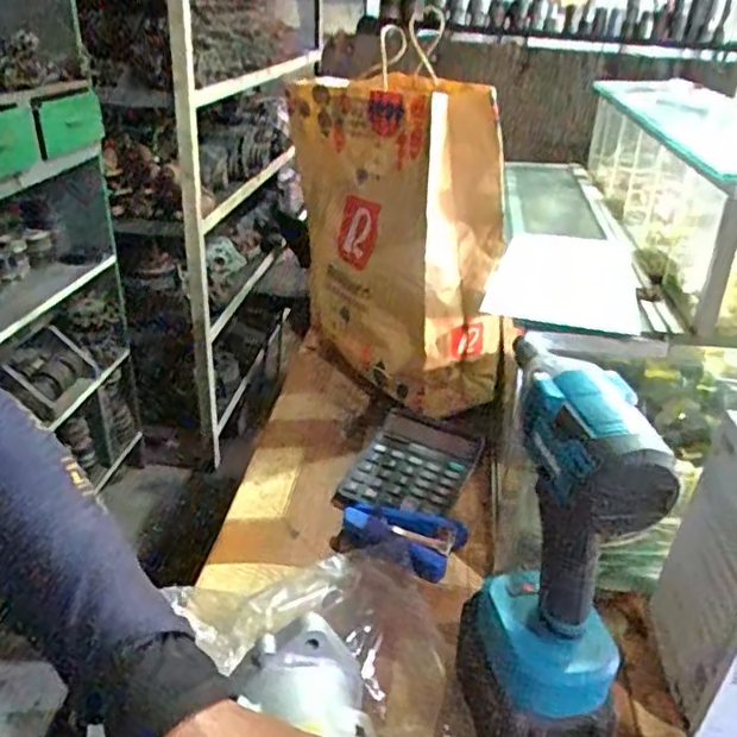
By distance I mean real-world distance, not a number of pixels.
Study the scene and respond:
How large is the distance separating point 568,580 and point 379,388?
538mm

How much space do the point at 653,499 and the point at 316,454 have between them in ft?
1.69

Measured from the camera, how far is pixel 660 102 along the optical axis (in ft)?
3.18

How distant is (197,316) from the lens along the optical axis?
209.2cm

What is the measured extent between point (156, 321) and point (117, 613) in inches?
73.35

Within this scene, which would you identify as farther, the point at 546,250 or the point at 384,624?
the point at 546,250

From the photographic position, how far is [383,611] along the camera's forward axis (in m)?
0.58

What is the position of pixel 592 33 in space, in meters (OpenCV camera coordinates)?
(0.349, -0.521, 1.094)

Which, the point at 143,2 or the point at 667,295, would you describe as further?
the point at 143,2

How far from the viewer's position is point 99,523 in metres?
0.38

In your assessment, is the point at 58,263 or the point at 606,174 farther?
the point at 58,263

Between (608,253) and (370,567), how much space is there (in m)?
0.39

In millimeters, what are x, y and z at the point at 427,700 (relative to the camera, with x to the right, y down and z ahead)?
(45, 253, 535)

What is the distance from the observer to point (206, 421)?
7.305 ft

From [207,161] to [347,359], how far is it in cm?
137.6

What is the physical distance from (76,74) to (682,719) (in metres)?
1.79

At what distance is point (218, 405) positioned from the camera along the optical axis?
2.23 m

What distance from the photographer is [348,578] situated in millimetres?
602

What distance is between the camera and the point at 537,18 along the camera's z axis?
1103 mm

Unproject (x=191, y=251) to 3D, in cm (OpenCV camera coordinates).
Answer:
(-51.0, -33.8, 203.2)

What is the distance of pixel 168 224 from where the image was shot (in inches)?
78.24

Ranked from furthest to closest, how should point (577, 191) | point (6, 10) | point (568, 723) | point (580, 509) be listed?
point (6, 10) → point (577, 191) → point (568, 723) → point (580, 509)

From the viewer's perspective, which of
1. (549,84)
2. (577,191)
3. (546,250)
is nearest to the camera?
(546,250)
